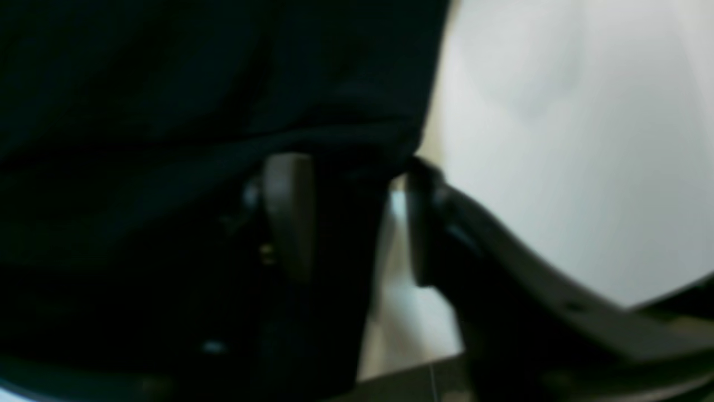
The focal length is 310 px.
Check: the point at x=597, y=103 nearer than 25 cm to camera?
yes
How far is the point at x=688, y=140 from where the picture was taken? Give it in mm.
about 147 mm
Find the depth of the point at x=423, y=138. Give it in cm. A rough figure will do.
about 12 cm
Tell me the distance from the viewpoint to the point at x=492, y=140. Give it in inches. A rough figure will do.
about 5 in
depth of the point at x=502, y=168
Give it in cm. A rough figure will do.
about 13 cm
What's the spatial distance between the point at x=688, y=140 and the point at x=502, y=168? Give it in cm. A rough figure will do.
about 10 cm
